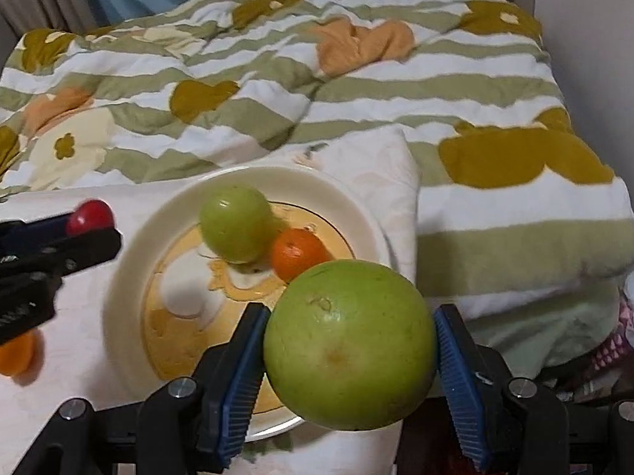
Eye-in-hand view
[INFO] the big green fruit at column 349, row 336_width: 4.6 centimeters.
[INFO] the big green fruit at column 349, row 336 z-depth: 9.0 centimeters.
